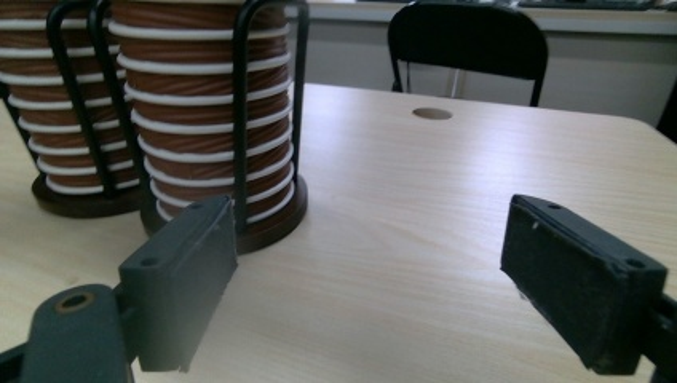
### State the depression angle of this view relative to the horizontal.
30 deg

